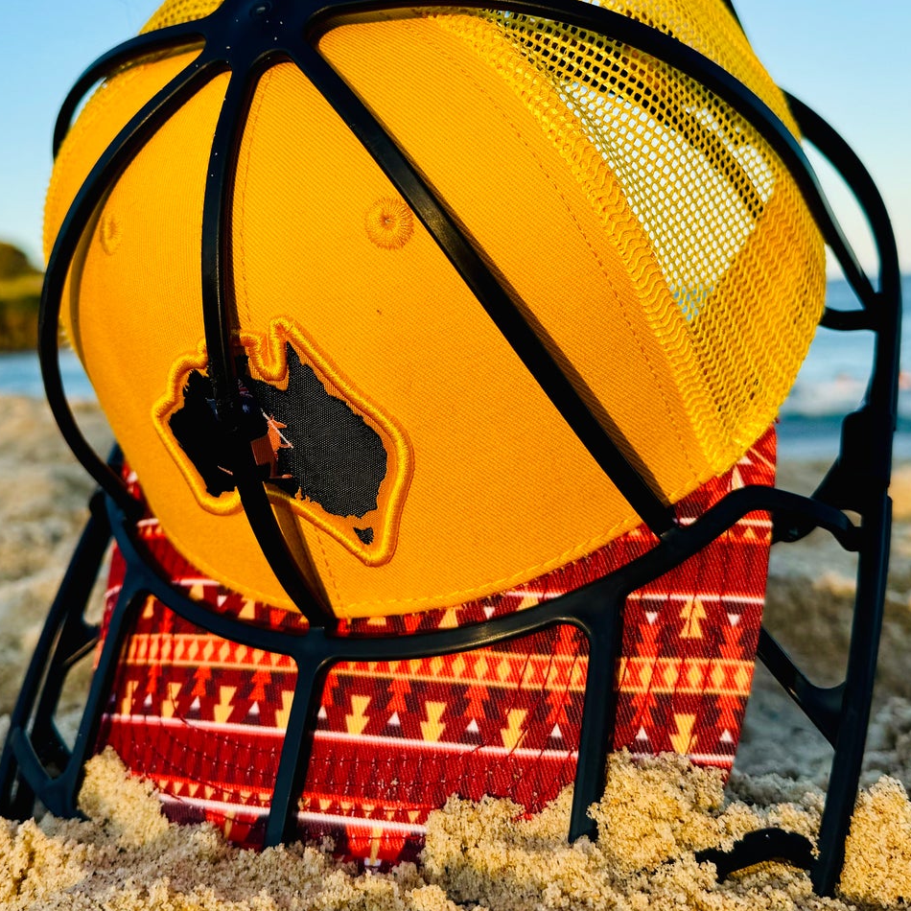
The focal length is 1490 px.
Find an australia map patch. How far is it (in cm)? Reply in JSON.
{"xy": [291, 439], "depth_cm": 38.1}
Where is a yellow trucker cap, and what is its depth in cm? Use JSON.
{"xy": [388, 304], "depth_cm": 36.2}
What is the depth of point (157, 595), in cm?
43.0
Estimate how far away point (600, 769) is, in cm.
36.6
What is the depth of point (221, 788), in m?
0.405
